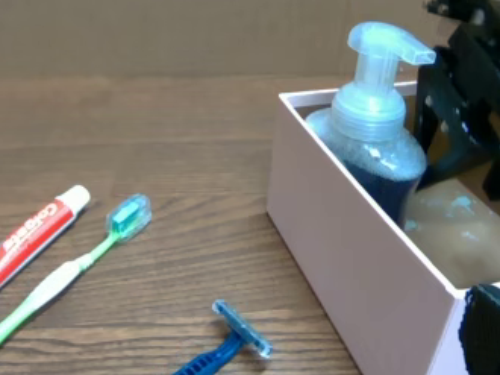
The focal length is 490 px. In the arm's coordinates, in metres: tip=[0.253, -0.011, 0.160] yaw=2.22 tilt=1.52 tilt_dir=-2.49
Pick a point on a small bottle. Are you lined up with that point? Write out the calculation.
Small bottle: at (361, 131)
Where the gripper would land if lowered straight down: below the picture
Gap right in the picture ≈ 0.080 m
Gap up in the picture ≈ 0.180 m
Picture right, in the arm's axes = (cos(yaw), sin(yaw)) = (cos(2.22), sin(2.22)) = (-0.605, 0.797)
Picture up, in the arm's axes = (-sin(yaw), cos(yaw)) = (-0.797, -0.605)
Move = gap right · picture right + gap up · picture up = 0.080 · (-0.605, 0.797) + 0.180 · (-0.797, -0.605) = (-0.192, -0.045) m
Goal = tip + move = (0.253, -0.011) + (-0.192, -0.045) = (0.061, -0.056) m
Length of the move = √((-0.192)² + (-0.045)²) = 0.197 m
Lined up (within 0.02 m)? 0.197 ≥ 0.02, so no
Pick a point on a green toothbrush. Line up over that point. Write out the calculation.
Green toothbrush: at (128, 217)
Where the gripper would land if lowered straight down: below the picture
Gap right in the picture ≈ -0.062 m
Gap up in the picture ≈ 0.209 m
Picture right, in the arm's axes = (cos(yaw), sin(yaw)) = (cos(2.22), sin(2.22)) = (-0.605, 0.797)
Picture up, in the arm's axes = (-sin(yaw), cos(yaw)) = (-0.797, -0.605)
Move = gap right · picture right + gap up · picture up = -0.062 · (-0.605, 0.797) + 0.209 · (-0.797, -0.605) = (-0.129, -0.176) m
Goal = tip + move = (0.253, -0.011) + (-0.129, -0.176) = (0.124, -0.187) m
Length of the move = √((-0.129)² + (-0.176)²) = 0.218 m
Lined up before moving (within 0.02 m)? 0.218 ≥ 0.02, so no
